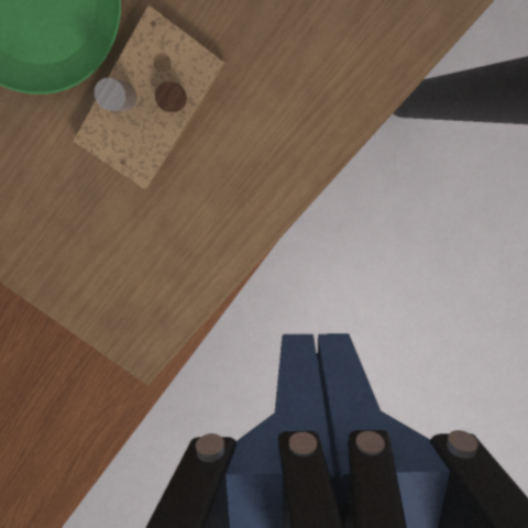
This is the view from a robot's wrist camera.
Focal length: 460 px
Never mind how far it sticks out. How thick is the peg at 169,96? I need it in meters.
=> About 0.025 m.
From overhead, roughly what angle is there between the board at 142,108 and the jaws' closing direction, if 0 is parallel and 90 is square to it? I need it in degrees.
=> About 54 degrees.
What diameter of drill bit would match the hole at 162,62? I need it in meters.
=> About 0.015 m.
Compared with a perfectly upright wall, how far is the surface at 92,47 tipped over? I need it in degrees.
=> About 64 degrees.
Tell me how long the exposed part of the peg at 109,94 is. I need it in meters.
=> About 0.031 m.
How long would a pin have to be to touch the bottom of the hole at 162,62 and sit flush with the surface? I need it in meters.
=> About 0.006 m.
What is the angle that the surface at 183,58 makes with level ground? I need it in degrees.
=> About 0 degrees.
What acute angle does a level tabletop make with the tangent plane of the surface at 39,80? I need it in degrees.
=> About 28 degrees.
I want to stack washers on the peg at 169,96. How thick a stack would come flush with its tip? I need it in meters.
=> About 0.011 m.
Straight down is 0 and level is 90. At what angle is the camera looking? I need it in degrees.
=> About 19 degrees.
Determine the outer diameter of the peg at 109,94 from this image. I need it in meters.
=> About 0.025 m.
